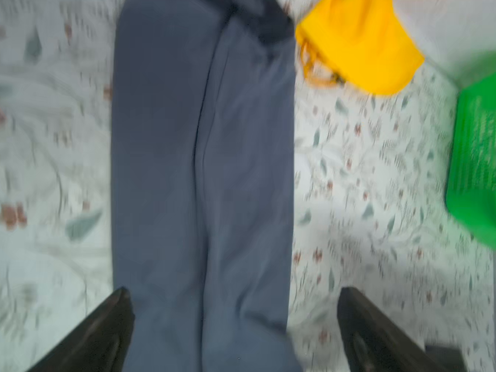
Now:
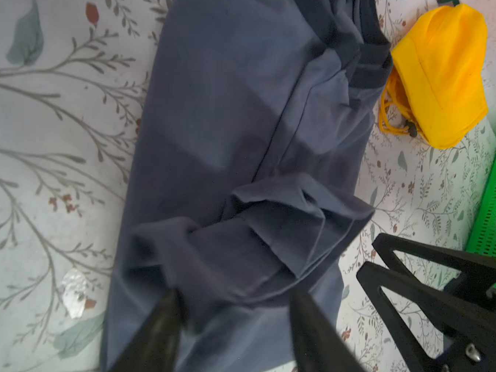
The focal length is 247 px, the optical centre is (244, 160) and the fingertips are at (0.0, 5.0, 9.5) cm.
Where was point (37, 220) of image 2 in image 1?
[47, 150]
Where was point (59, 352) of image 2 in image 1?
[68, 236]
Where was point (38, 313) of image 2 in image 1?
[53, 208]
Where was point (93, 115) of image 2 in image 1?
[76, 85]
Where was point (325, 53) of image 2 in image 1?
[230, 21]
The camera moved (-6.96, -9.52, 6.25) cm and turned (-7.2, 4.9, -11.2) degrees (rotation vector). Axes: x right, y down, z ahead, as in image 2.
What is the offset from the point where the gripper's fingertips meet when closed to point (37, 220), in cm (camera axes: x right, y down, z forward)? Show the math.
Match in image 1: (47, 150)
Lens distortion: small
Corrected for the turn = (47, 150) rotated by (7.2, -4.9, 11.2) degrees = (14, 72)
Shift in y = 72 - 220 = -148 px
Pixels from centre = 72 - 160 = -88 px
Depth = (focal length × move down - pixels from centre × move ahead) / shift = (247 × (-9.52) - (-88) × 6.25) / (-148) = (-2351.44 - (-550)) / (-148) = -1801.44 / (-148) = 12.2 cm
Right of the camera ≈ -10.2 cm
Down from the camera ≈ 2.7 cm
Offset = (right, down, depth) - fingertips = (-10.2, 2.7, 12.2) - (0.0, 5.0, 9.5) = (-10.2, -2.3, 2.7) cm
Is that point where the fingertips would close? no
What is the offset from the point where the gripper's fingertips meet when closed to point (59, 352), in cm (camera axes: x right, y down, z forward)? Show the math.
Match in image 1: (68, 236)
Lens distortion: small
Corrected for the turn = (68, 236) rotated by (7.2, -4.9, 11.2) degrees = (29, 168)
Shift in y = 168 - 352 = -184 px
Pixels from centre = 168 - 160 = 8 px
Depth = (focal length × move down - pixels from centre × move ahead) / shift = (247 × (-9.52) - 8 × 6.25) / (-184) = (-2351.44 - 50) / (-184) = -2401.44 / (-184) = 13.1 cm
Right of the camera ≈ -9.8 cm
Down from the camera ≈ 9.6 cm
Offset = (right, down, depth) - fingertips = (-9.8, 9.6, 13.1) - (0.0, 5.0, 9.5) = (-9.8, 4.6, 3.6) cm
Is that point where the fingertips would close? no
